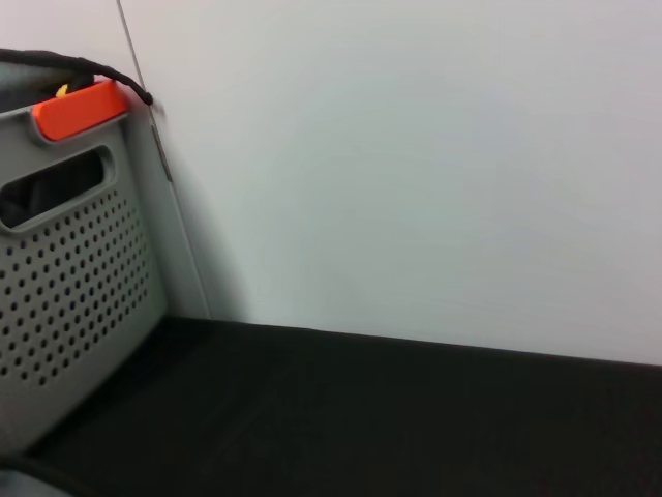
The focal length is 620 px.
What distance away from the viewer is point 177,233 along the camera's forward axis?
1.752 feet

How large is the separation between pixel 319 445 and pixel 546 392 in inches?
5.25

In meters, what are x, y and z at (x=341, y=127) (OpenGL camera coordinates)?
(0.003, 0.082, -0.420)

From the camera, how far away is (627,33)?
32.2cm

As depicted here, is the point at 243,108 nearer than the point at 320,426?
No

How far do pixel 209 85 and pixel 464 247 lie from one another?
218mm

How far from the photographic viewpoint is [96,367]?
446 millimetres

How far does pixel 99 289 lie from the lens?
17.72 inches

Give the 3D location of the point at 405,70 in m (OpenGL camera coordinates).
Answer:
(0.042, 0.110, -0.384)

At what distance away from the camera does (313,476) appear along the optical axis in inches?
12.82

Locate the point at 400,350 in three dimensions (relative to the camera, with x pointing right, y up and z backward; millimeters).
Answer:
(44, -69, -434)

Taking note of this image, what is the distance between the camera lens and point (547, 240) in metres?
0.387

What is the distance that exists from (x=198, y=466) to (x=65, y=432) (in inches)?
4.50

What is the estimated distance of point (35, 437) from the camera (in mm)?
395

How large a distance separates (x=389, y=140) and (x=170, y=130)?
0.187 metres

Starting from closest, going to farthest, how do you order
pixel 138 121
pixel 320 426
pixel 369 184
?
pixel 320 426 < pixel 369 184 < pixel 138 121

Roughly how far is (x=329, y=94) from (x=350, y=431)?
0.702ft

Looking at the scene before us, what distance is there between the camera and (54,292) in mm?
407

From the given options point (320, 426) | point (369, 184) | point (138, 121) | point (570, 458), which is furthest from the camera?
point (138, 121)

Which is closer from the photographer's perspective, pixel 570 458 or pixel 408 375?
pixel 570 458

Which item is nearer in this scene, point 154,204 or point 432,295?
point 432,295

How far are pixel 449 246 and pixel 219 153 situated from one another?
0.189m

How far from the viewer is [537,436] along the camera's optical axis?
32.8 centimetres
